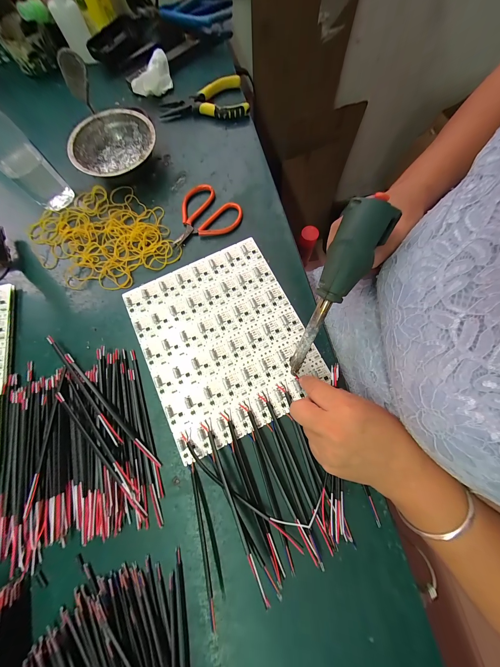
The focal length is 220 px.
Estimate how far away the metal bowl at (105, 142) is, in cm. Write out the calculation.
Opposite edges: (67, 142), (155, 142)
Actual size parallel to the image plane ≈ 13.8 cm
Size in the image = 155 - 67 = 88 px
Distance from the camera = focal length * actual size / size in the image = 220 * 13.8 / 88 = 34.5 cm
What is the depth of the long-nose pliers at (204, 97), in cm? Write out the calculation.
Opposite edges: (160, 118), (248, 101)
Actual size parallel to the image plane ≈ 15.1 cm
Size in the image = sqrt((248 - 160)^2 + (118 - 101)^2) = 90 px
Distance from the camera = focal length * actual size / size in the image = 220 * 15.1 / 90 = 36.9 cm
